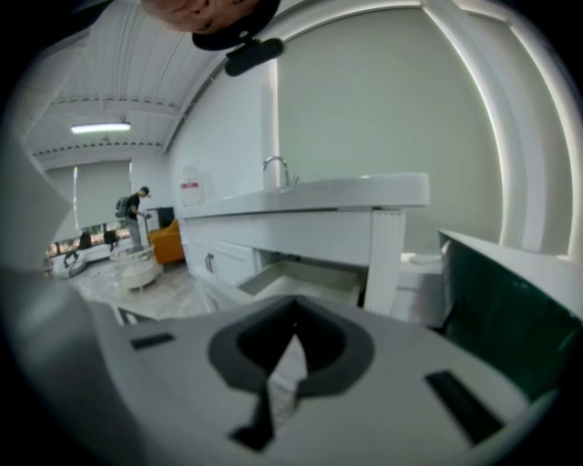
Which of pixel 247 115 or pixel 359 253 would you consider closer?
pixel 359 253

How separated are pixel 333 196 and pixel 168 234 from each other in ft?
7.663

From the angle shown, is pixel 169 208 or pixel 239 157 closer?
pixel 239 157

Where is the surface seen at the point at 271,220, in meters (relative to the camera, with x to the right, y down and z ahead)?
(-0.052, -0.023, 0.313)

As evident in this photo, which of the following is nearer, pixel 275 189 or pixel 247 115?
pixel 275 189

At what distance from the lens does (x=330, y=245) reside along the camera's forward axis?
0.797 ft

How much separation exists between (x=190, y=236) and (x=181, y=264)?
70.15 inches

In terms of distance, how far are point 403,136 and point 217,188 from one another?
158.1cm

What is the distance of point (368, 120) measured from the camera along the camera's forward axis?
61.3 centimetres

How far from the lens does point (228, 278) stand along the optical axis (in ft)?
1.625

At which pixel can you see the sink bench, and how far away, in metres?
(319,196), 0.229 metres

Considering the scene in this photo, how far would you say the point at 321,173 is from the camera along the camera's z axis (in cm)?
85.2

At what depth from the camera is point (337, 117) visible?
0.704 meters

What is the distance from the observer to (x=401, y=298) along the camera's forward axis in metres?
0.568

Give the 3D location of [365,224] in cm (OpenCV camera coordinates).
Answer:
(11.3, -1.0, 20.2)

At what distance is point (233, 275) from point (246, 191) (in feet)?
2.495

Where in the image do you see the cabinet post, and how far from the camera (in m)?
[387, 256], 0.189 m

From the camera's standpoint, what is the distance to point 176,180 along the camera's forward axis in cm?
229.2

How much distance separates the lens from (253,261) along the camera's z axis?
38.0 centimetres
